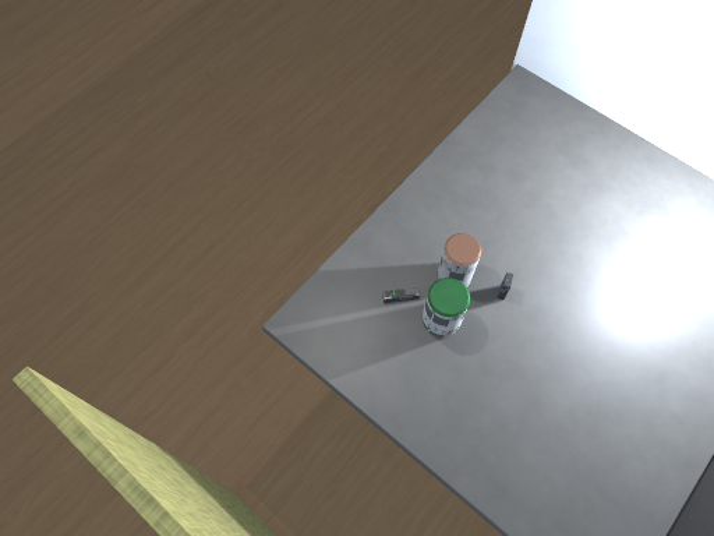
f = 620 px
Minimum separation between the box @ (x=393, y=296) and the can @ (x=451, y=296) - 2.1 centimetres
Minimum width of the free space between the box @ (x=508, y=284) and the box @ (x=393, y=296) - 15.0 centimetres
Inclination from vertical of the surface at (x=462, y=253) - 90°
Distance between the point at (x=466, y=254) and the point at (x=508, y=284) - 10.8 centimetres
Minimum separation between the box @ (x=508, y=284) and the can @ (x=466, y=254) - 5.7 centimetres
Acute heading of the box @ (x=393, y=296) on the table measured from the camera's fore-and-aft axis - 83°
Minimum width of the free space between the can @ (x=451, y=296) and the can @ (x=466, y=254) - 2.2 centimetres
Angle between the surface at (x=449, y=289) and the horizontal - 0°
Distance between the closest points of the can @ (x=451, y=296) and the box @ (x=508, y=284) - 8.0 centimetres
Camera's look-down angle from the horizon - 64°
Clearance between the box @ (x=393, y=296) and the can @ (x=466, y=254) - 4.5 centimetres
